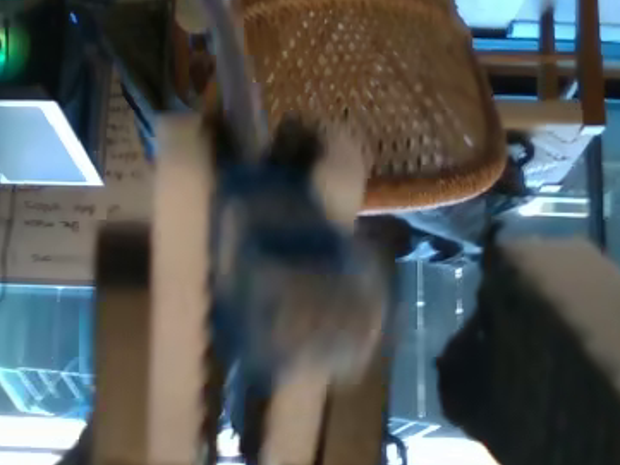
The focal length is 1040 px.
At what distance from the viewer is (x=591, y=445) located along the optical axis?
8.7 centimetres

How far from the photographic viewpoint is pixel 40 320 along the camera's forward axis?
9.791 feet

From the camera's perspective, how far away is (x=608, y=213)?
3.063 meters

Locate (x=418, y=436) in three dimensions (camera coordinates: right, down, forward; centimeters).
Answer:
(35.2, 66.9, 346.1)

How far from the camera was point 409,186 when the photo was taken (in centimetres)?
140.0

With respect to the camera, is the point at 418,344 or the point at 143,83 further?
the point at 418,344

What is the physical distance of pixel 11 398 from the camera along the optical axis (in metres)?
3.044

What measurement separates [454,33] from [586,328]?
1566 mm

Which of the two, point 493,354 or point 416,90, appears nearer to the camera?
point 493,354

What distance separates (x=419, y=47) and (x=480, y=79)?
116mm

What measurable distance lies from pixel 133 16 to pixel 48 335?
1265mm

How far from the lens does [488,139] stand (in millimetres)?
1521

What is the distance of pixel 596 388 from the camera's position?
89mm

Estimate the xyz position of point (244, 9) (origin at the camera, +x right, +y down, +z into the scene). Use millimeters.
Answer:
(-98, -334, 1573)

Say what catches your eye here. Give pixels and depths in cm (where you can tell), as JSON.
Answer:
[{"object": "blurred plug", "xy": [294, 266]}, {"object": "wicker chair", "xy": [371, 60], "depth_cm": 152.5}]

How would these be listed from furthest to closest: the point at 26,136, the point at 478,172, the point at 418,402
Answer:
1. the point at 418,402
2. the point at 26,136
3. the point at 478,172

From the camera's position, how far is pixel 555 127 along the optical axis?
6.544 ft

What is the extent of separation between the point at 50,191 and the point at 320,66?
1060 millimetres
